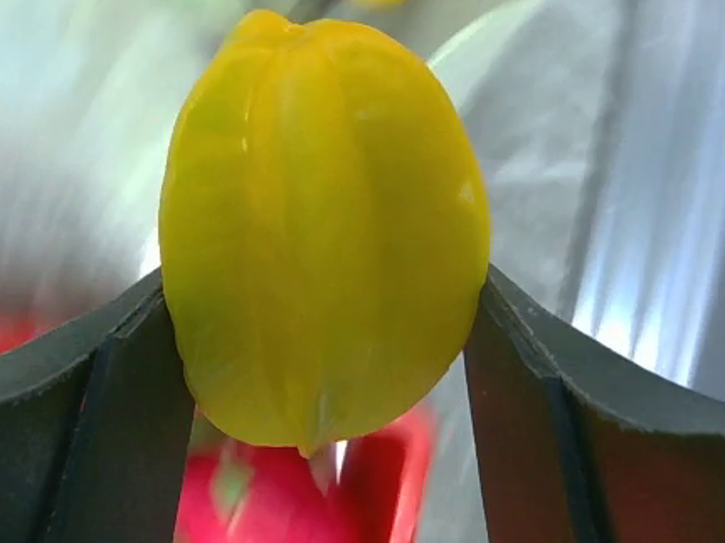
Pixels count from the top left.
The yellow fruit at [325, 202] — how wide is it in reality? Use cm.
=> Approx. 5.9 centimeters.
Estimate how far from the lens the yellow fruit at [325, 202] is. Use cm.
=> Approx. 10.7 centimeters.
